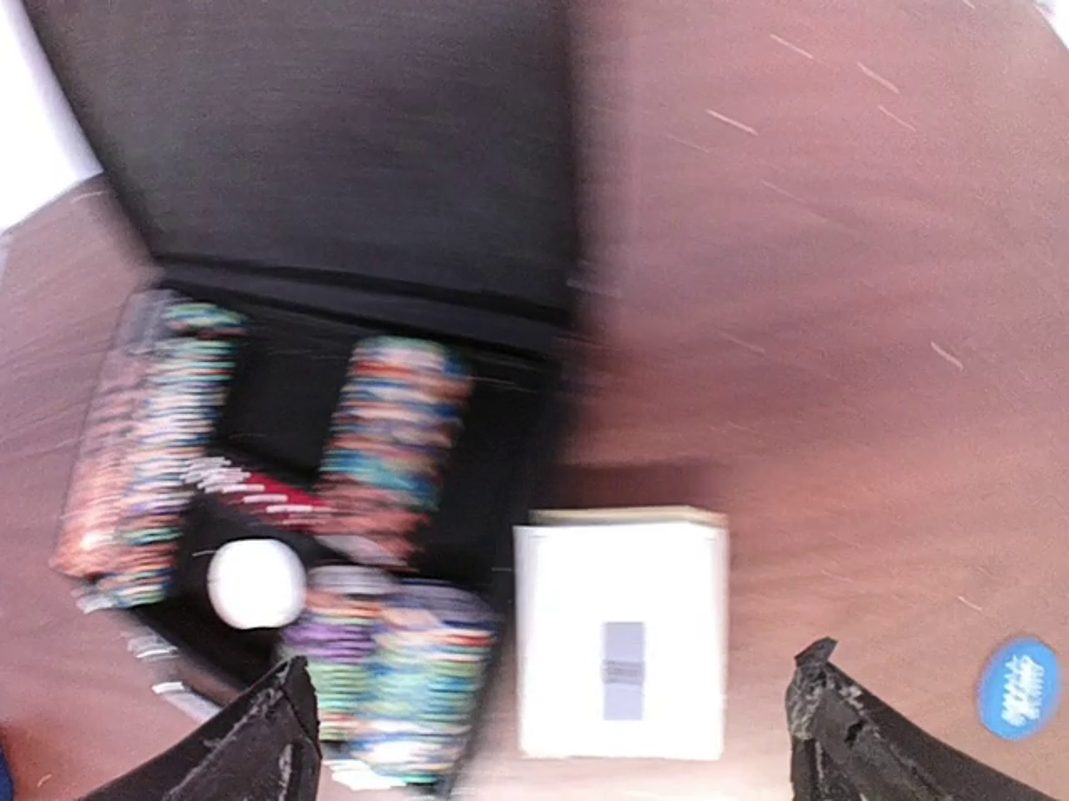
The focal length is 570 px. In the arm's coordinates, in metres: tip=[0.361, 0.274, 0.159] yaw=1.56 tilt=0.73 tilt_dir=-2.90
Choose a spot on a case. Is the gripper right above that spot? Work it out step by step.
Case: at (336, 171)
Spot straight below the gripper: (615, 630)
Gap right in the picture ≈ -0.095 m
Gap up in the picture ≈ 0.172 m
Picture right, in the arm's axes = (cos(yaw), sin(yaw)) = (cos(1.56), sin(1.56)) = (0.011, 1.000)
Picture up, in the arm's axes = (-sin(yaw), cos(yaw)) = (-1.000, 0.011)
Move = gap right × picture right + gap up × picture up = -0.095 × (0.011, 1.000) + 0.172 × (-1.000, 0.011) = (-0.173, -0.093) m
Target = tip + move = (0.361, 0.274) + (-0.173, -0.093) = (0.188, 0.181) m
Length of the move = √((-0.173)² + (-0.093)²) = 0.196 m
Lined up (within 0.02 m)? 0.196 ≥ 0.02, so no
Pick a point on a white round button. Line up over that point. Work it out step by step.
White round button: at (254, 574)
Spot straight below the gripper: (615, 630)
Gap right in the picture ≈ -0.186 m
Gap up in the picture ≈ 0.013 m
Picture right, in the arm's axes = (cos(yaw), sin(yaw)) = (cos(1.56), sin(1.56)) = (0.011, 1.000)
Picture up, in the arm's axes = (-sin(yaw), cos(yaw)) = (-1.000, 0.011)
Move = gap right × picture right + gap up × picture up = -0.186 × (0.011, 1.000) + 0.013 × (-1.000, 0.011) = (-0.015, -0.186) m
Target = tip + move = (0.361, 0.274) + (-0.015, -0.186) = (0.346, 0.088) m
Length of the move = √((-0.015)² + (-0.186)²) = 0.187 m
Lined up before the move (within 0.02 m)? 0.187 ≥ 0.02, so no
